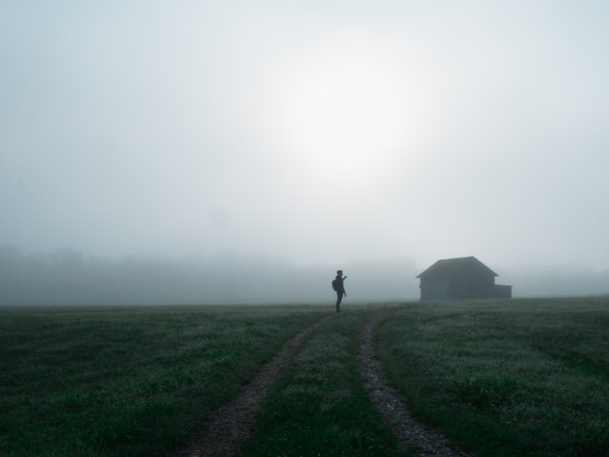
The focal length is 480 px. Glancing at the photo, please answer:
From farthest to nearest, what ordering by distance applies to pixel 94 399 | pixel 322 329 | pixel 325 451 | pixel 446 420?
1. pixel 322 329
2. pixel 94 399
3. pixel 446 420
4. pixel 325 451

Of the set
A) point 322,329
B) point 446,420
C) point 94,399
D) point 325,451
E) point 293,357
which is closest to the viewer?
point 325,451

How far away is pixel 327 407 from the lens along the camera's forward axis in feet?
49.4

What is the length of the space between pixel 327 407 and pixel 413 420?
2638mm

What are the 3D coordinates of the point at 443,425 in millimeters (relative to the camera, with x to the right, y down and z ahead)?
(4056, 5710, 13703)

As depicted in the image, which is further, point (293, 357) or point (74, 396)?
point (293, 357)

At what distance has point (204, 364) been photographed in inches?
865

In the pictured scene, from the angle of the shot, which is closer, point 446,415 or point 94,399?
point 446,415

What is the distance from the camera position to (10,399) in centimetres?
2061

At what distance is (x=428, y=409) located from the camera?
15.0m

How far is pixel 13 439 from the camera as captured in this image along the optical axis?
49.4ft

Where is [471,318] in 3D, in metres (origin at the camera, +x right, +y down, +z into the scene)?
(12.92, 6.93, 36.27)

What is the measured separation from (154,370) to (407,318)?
21.2 m

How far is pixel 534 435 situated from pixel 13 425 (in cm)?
1636

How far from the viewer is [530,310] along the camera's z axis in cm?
4008

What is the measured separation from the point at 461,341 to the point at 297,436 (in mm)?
17279

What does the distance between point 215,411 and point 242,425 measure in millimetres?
1939

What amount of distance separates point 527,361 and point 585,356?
13.2 ft

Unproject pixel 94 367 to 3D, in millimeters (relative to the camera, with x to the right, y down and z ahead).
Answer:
(-10604, 7103, 25388)

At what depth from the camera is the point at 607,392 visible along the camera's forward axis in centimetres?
1669

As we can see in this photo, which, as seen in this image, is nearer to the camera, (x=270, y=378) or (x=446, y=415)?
(x=446, y=415)

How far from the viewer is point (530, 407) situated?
14540 mm

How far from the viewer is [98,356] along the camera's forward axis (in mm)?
27733
